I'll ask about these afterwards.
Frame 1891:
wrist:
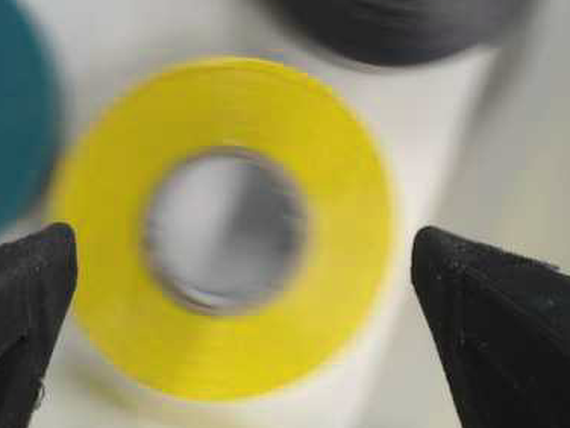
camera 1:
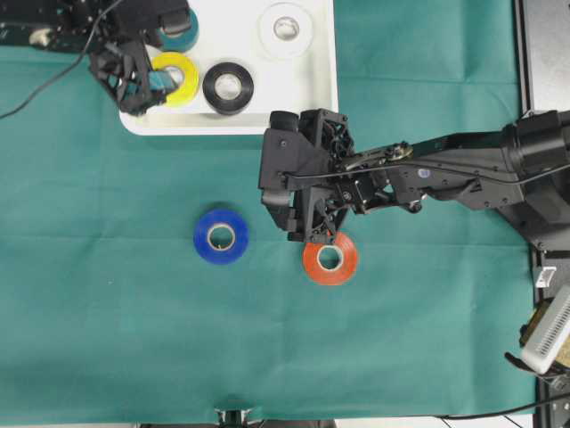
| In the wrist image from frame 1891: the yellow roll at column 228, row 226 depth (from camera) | 22.0 centimeters. |
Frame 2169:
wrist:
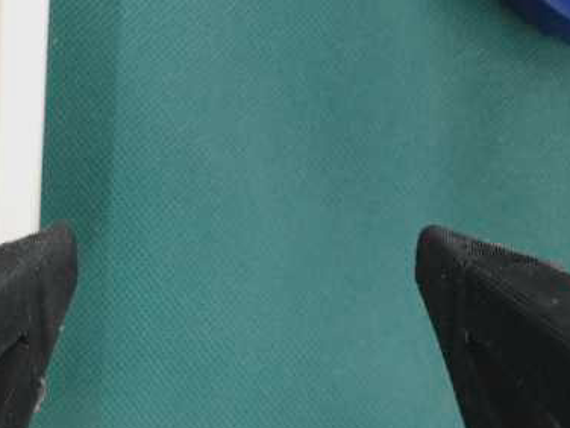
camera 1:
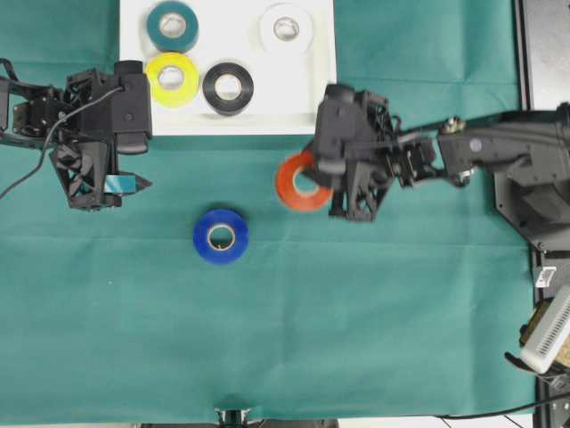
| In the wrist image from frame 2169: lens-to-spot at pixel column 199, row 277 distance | 23.6 centimeters. |
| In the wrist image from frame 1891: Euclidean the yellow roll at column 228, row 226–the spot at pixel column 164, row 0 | 5.3 centimeters. |
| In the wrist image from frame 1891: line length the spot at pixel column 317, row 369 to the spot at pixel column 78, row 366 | 5.6 centimeters. |
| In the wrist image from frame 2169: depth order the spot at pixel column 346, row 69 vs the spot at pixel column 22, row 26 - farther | The spot at pixel column 346, row 69. |
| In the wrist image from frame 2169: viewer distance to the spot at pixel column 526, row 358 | 11.6 centimeters. |
